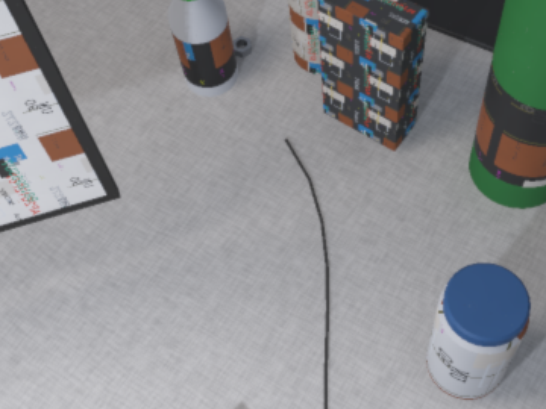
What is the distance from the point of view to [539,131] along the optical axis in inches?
25.32

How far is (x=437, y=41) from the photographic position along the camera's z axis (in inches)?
33.57

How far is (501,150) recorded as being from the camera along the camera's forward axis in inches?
27.15

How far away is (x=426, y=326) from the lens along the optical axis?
2.323ft

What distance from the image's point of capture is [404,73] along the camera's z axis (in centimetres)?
69.3

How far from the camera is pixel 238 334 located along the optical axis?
71.9 cm

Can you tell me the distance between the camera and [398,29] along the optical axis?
2.143ft

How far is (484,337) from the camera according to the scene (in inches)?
21.85
